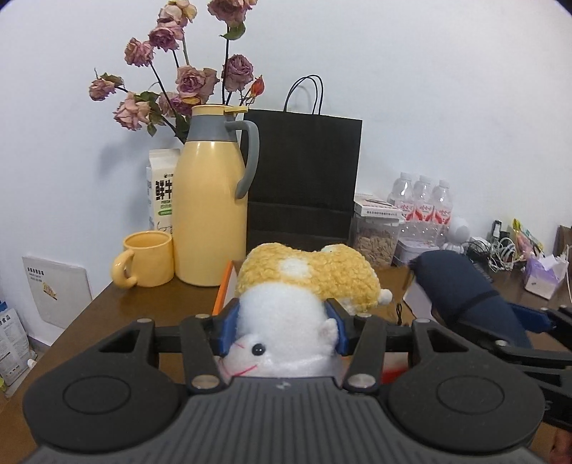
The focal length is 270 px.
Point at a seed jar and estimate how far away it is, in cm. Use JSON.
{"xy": [375, 238], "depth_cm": 57.5}
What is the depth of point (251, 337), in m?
0.118
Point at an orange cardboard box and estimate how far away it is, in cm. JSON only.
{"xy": [223, 291], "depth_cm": 31.1}
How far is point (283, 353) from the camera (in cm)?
11.1
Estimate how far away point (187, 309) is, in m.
0.383
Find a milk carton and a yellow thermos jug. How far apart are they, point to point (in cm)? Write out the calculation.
Milk carton: pixel (161, 192), depth ≈ 48.5 cm
Yellow thermos jug: pixel (210, 214), depth ≈ 42.0 cm
Gap in the image plane ≈ 13.5 cm
Depth gap = 48.5 - 42.0 = 6.5 cm
Distance = sqrt(gap in the image plane^2 + depth gap^2) = sqrt(13.5^2 + 6.5^2) = 15.0 cm
